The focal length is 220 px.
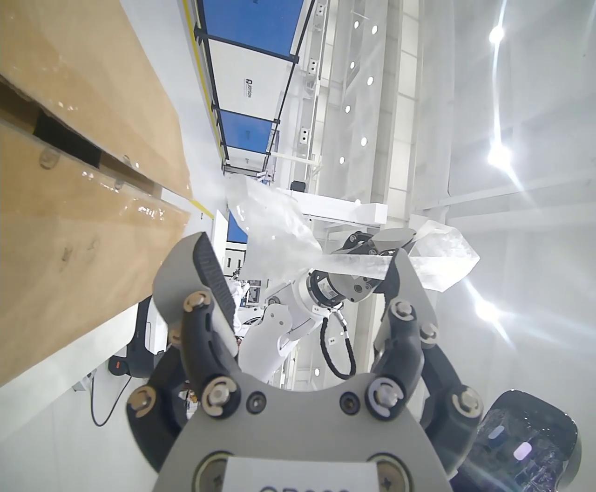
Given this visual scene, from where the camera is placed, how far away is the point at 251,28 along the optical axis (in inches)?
82.74

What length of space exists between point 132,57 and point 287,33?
2.805 metres

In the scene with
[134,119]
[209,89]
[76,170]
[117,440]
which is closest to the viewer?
[76,170]

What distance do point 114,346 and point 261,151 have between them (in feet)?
16.467

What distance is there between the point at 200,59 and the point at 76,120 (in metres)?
3.411

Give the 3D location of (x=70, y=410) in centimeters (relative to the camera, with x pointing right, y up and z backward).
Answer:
(-129.8, -91.0, -109.4)

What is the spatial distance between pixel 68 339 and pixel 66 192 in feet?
0.339

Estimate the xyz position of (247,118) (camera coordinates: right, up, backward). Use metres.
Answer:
(-0.962, 2.160, -3.686)

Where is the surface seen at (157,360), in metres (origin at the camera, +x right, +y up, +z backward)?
(-1.051, -0.820, -1.534)

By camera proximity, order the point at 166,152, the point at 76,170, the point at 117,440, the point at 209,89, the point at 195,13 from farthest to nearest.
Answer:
1. the point at 209,89
2. the point at 195,13
3. the point at 117,440
4. the point at 166,152
5. the point at 76,170

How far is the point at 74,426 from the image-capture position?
3.678 feet

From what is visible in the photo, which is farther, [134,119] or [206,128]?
[206,128]

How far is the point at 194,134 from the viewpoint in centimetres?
287.8

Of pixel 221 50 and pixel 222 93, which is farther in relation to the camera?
pixel 222 93

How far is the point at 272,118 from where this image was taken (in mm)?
3601

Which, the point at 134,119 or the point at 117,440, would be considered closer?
the point at 134,119

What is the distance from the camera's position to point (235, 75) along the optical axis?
2.762 metres

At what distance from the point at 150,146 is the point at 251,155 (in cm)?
548.5

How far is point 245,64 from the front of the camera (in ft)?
8.424

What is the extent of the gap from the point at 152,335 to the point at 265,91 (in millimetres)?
3172

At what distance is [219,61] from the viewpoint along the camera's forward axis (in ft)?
8.398

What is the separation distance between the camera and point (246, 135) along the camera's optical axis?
4255 mm

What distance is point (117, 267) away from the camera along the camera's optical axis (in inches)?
6.65
